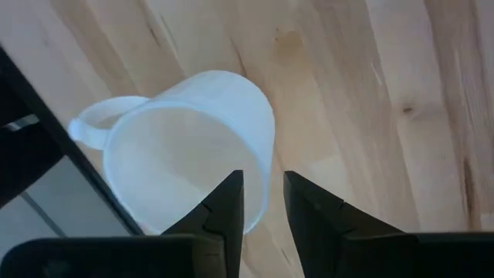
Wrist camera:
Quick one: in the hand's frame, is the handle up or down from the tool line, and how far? 13 mm up.
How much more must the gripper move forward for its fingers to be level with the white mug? 41 mm.
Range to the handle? 136 mm.
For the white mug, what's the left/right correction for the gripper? 65 mm to the left.
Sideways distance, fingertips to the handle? 101 mm to the left.
